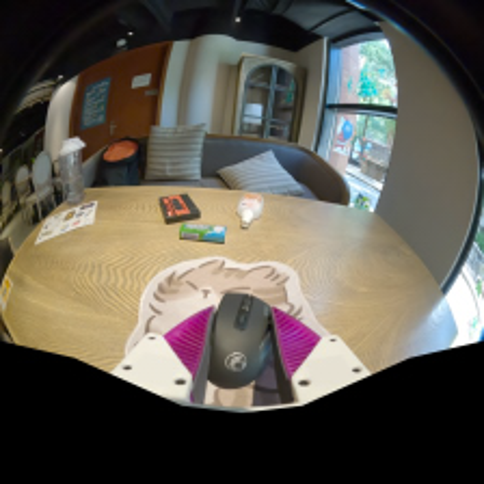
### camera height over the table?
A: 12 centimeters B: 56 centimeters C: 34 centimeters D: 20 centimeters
D

